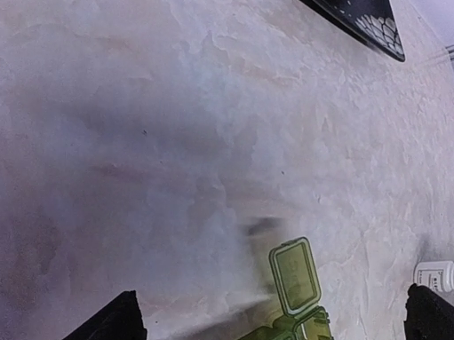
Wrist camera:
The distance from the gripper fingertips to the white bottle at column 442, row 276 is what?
About 26.4 centimetres straight-line.
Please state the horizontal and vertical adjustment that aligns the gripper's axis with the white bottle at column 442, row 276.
Move 17.7 centimetres to the right and 14.7 centimetres down.
